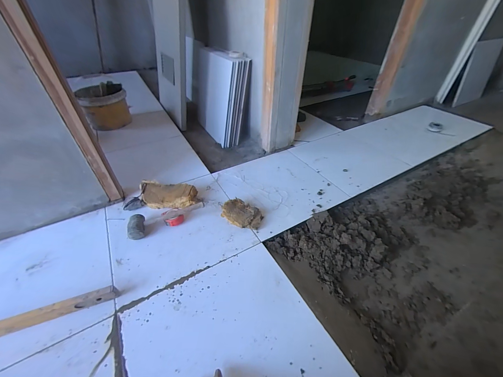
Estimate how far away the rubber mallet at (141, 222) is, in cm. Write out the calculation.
Opposite edges: (129, 238), (201, 201)
Real span ≈ 32.1 cm
Span in pixels = √((201 − 129)² + (238 − 201)²) = 81 px
Focal length ≈ 220 px
Depth = focal length × real span / span in pixels = 220 × 32.1 / 81 = 87.2 cm
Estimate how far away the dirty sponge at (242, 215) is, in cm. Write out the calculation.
Opposite edges: (222, 205), (260, 224)
Real span ≈ 17.6 cm
Span in pixels = √((260 − 222)² + (224 − 205)²) = 42 px
Depth = focal length × real span / span in pixels = 220 × 17.6 / 42 = 92.2 cm
